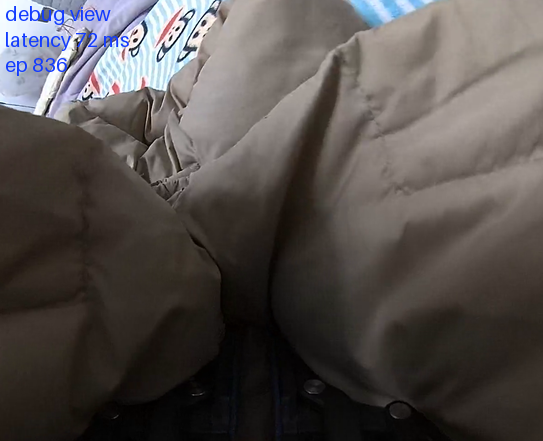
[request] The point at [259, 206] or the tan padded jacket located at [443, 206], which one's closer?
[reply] tan padded jacket located at [443, 206]
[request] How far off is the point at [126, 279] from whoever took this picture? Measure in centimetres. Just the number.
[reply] 6.4
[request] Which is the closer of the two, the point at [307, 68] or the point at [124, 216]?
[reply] point at [124, 216]
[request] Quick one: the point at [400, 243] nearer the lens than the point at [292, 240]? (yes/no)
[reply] Yes.
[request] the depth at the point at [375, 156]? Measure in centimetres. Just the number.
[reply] 7.3
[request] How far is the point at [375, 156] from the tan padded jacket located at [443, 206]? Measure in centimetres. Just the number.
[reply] 2.3
